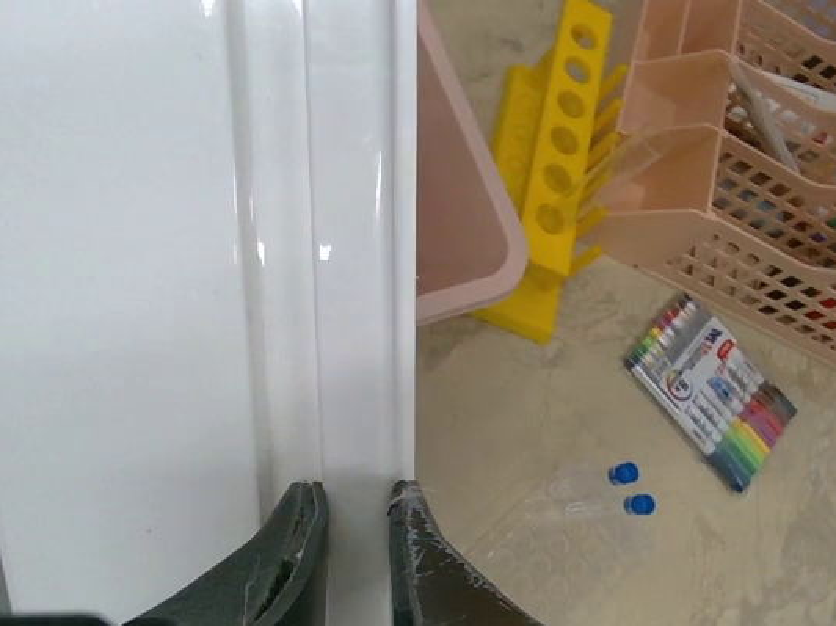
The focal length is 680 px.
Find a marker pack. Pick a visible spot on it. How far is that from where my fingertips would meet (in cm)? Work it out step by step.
Where the fingertips would meet: pixel (362, 497), depth ≈ 14.8 cm
Marker pack: pixel (726, 407), depth ≈ 54.5 cm
Forward = object depth - fingertip depth = 54.5 - 14.8 = 39.7 cm
Right of the fingertips ≈ 27.5 cm
Down from the fingertips ≈ -0.6 cm
Total distance = sqrt(forward^2 + right^2 + down^2) = sqrt(39.7^2 + 27.5^2 + (-0.6)^2) = 48.3 cm
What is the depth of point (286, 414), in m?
0.14
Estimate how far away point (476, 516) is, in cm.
46.1
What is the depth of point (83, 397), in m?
0.14
